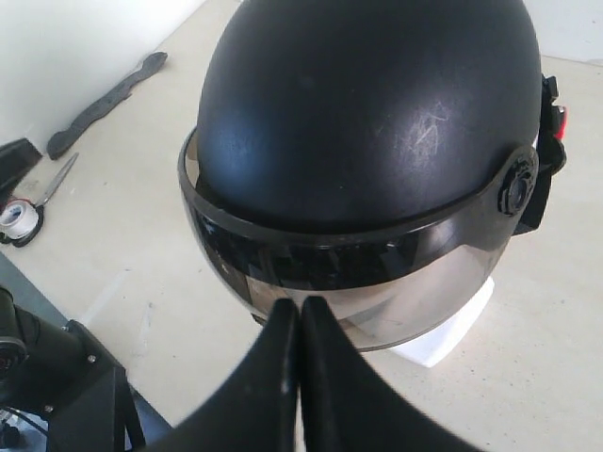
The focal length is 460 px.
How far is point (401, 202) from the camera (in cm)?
21.9
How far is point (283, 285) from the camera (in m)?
0.24
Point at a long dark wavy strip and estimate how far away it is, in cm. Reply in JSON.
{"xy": [105, 94], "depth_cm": 94.4}
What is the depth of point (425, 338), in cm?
46.1
